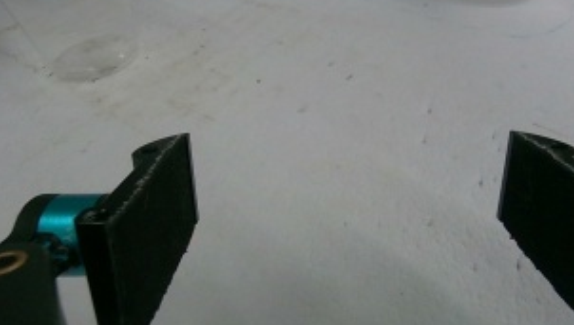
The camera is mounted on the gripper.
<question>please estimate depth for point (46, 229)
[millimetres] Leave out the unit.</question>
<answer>72</answer>
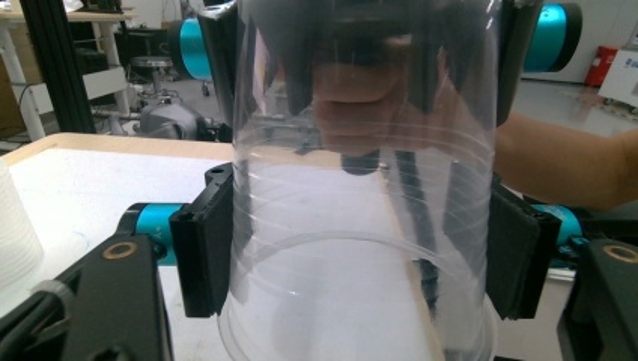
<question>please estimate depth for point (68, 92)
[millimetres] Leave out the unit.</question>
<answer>1064</answer>
